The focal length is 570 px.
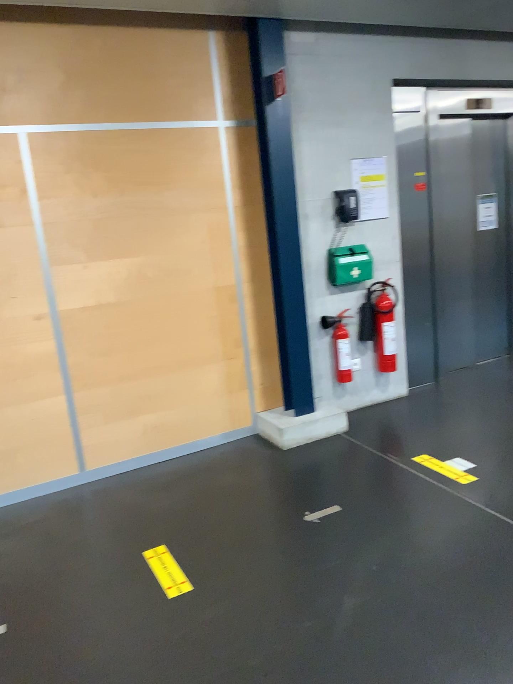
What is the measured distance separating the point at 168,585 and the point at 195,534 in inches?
15.6

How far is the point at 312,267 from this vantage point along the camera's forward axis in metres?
3.85

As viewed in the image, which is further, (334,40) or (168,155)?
(334,40)

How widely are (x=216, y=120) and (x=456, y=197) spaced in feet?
7.23

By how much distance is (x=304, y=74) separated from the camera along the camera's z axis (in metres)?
3.69

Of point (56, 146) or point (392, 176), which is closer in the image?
point (56, 146)

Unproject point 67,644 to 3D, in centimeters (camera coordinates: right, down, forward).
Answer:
(-69, 113, 208)

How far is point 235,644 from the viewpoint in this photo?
200 centimetres

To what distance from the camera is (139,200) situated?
3395 mm

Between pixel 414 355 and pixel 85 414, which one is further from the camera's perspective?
pixel 414 355

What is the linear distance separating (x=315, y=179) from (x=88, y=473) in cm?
241

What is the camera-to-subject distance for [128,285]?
3.44m

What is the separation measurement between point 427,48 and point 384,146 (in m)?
0.76

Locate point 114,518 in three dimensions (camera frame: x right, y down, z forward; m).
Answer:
(-0.73, 0.96, 2.97)

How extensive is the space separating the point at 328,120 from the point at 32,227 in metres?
2.05

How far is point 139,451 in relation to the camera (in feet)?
11.9

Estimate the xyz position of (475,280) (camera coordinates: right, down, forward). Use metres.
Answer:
(1.90, -0.46, 4.89)

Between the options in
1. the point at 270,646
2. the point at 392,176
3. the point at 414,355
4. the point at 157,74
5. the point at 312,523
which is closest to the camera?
the point at 270,646

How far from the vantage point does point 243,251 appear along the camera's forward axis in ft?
12.2

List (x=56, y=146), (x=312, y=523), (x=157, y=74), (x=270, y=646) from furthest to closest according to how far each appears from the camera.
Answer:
(x=157, y=74), (x=56, y=146), (x=312, y=523), (x=270, y=646)

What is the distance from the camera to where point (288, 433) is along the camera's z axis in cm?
369

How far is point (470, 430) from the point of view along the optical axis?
362 centimetres

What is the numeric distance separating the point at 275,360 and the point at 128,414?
105 cm
